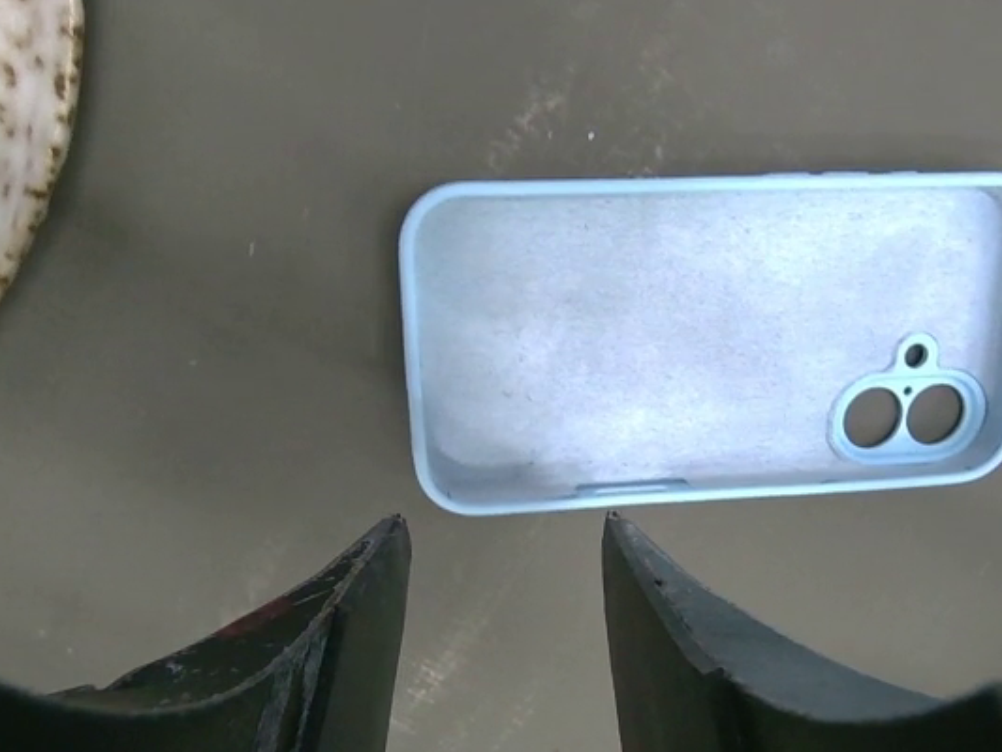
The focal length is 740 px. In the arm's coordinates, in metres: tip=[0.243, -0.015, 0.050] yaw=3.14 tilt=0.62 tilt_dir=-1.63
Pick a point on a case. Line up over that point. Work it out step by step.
Case: pixel (623, 341)
Spot straight below the gripper: (501, 478)
Offset right in the picture ≈ 0.029 m
Offset up in the picture ≈ 0.034 m
Picture right, in the arm's axes = (cos(yaw), sin(yaw)) = (cos(3.14), sin(3.14)) = (-1.000, 0.002)
Picture up, in the arm's axes = (-sin(yaw), cos(yaw)) = (-0.002, -1.000)
Move = offset right × picture right + offset up × picture up = 0.029 × (-1.000, 0.002) + 0.034 × (-0.002, -1.000) = (-0.029, -0.034) m
Goal = tip + move = (0.243, -0.015) + (-0.029, -0.034) = (0.214, -0.049) m
Length of the move = √((-0.029)² + (-0.034)²) = 0.045 m
Lined up to begin with (within 0.02 m)? 0.045 ≥ 0.02, so no
